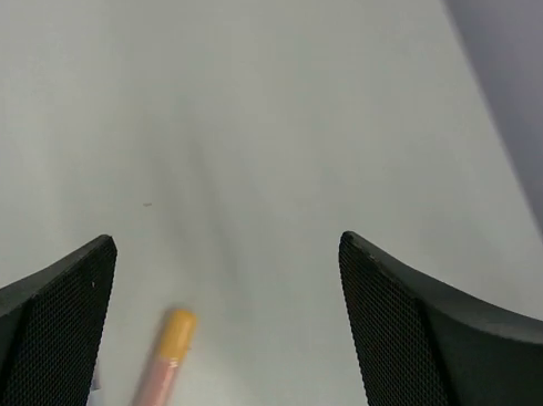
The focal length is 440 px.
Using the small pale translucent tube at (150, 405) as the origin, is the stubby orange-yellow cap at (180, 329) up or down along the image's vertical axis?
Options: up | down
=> up
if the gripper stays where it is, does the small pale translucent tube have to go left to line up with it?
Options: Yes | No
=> No
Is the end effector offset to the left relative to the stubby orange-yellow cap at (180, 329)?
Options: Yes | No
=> No
